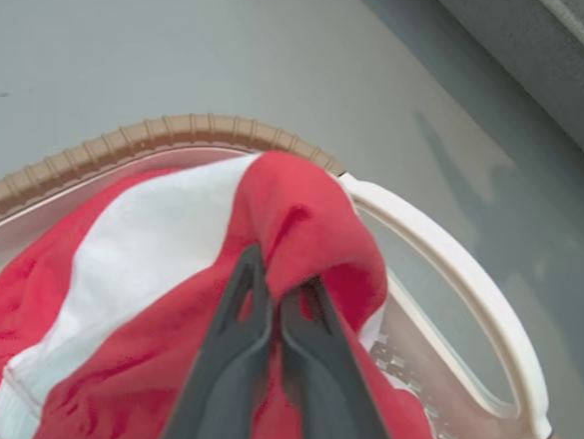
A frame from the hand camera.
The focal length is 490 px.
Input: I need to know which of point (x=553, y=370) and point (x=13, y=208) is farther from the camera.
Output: point (x=553, y=370)
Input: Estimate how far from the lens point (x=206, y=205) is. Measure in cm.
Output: 12.8 centimetres
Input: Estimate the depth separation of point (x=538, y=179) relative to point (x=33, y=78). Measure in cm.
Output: 9.3 centimetres
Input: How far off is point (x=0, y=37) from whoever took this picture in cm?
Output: 32.2 centimetres
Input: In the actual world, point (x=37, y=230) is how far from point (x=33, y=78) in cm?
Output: 20.2 centimetres
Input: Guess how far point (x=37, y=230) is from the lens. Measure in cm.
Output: 16.7 centimetres
